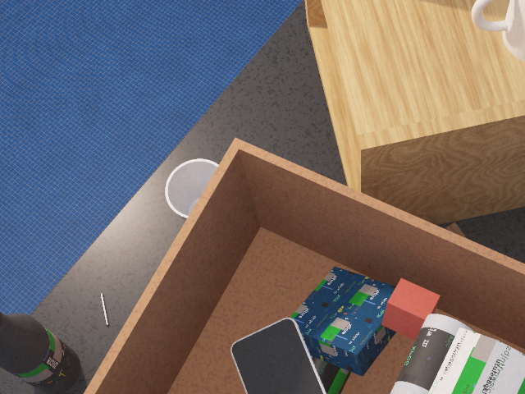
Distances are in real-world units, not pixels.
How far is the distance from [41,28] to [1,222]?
511mm

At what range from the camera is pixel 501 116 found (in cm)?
85.4

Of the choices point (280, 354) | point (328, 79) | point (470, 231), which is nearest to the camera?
point (280, 354)

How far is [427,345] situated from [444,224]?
0.280m

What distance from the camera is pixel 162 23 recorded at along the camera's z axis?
2147 millimetres

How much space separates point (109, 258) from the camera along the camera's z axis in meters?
1.108

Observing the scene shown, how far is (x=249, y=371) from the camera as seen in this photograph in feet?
3.050

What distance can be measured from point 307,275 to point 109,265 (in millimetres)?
246

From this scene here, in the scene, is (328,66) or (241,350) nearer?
(241,350)

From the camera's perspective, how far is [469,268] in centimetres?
87.5

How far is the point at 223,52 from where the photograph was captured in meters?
2.097

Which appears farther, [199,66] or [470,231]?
[199,66]

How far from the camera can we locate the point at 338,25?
91.4 centimetres

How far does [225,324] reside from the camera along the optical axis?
1055mm

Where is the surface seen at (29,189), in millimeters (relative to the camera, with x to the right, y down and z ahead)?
(-525, -18, 2004)

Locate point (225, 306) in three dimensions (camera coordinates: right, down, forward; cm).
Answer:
(-4.4, 13.1, 106.4)

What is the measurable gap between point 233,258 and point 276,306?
0.255 feet

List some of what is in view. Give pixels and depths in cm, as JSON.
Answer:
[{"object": "box", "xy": [346, 320], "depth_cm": 93.0}]
